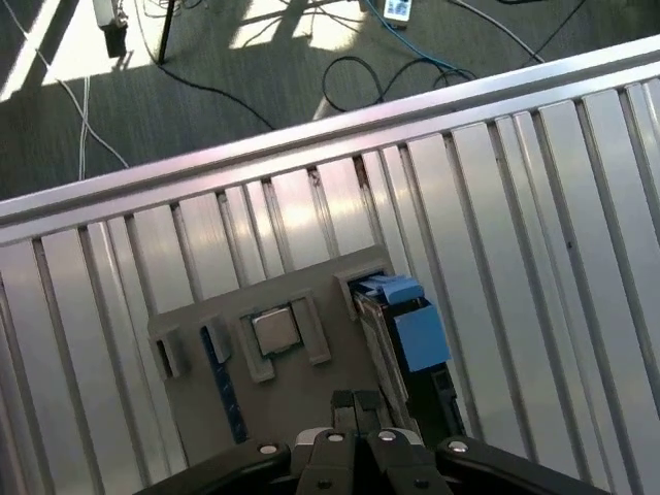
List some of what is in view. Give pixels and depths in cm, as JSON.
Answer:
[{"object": "blue-edged strip", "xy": [221, 377], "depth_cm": 31.7}, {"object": "small square silver chip", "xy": [274, 329], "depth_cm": 32.6}, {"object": "disk", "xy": [391, 315], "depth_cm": 18.9}]

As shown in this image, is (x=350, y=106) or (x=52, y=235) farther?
(x=350, y=106)

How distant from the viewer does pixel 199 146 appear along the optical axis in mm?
1191

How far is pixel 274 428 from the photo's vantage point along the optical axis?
33.1 centimetres

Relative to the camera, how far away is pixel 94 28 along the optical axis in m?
1.19

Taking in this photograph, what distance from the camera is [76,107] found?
1.19m

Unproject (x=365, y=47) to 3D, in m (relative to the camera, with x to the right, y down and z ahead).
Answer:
(0.113, -0.605, 1.205)

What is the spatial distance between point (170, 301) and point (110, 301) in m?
0.05

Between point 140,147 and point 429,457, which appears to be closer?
point 429,457

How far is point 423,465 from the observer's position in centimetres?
9.8

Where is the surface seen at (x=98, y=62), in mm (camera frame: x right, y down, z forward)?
(-673, -558, 1189)

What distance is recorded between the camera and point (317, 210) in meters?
0.35

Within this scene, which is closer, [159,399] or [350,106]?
[159,399]

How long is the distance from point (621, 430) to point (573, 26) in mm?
1303

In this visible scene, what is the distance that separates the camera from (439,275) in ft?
1.15

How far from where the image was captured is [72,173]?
1183mm

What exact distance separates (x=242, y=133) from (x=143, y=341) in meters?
0.95

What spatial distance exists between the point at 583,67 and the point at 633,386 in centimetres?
27.9
